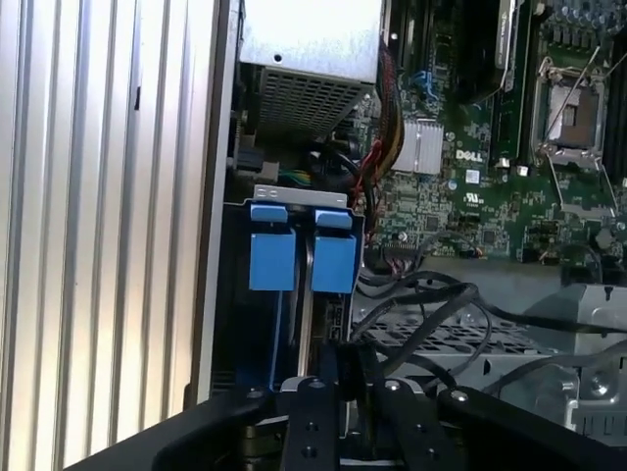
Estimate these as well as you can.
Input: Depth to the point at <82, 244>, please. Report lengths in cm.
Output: Approx. 30.1 centimeters.
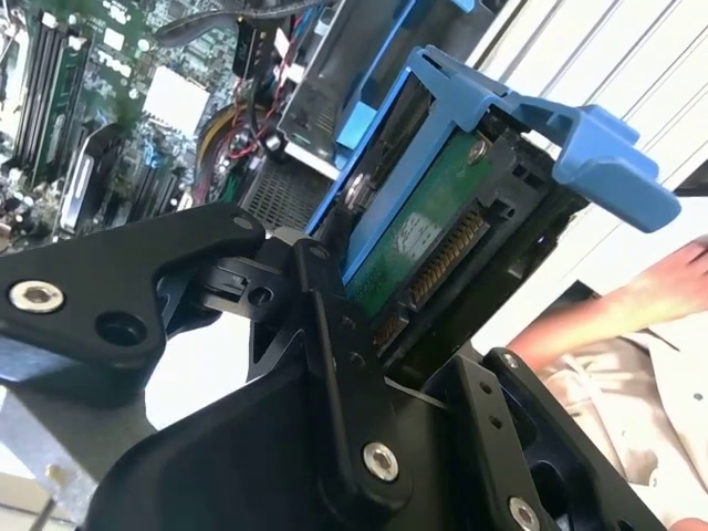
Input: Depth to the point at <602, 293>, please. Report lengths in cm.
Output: Approx. 64.4 centimeters.
